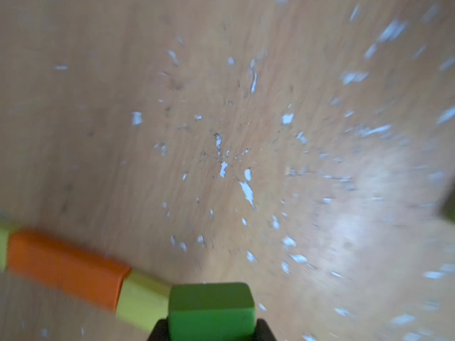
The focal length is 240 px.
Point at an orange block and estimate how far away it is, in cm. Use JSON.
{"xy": [72, 270], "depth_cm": 16.2}
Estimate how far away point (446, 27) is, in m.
0.114
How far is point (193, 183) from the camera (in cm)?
14.8
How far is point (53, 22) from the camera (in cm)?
13.9
